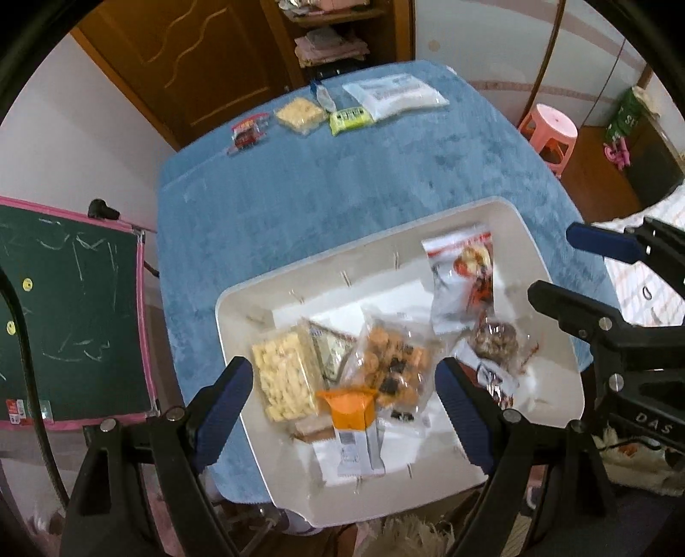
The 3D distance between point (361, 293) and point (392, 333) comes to 6.7 centimeters.
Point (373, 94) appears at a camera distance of 34.2 centimeters.
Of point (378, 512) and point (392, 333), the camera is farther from point (392, 333).
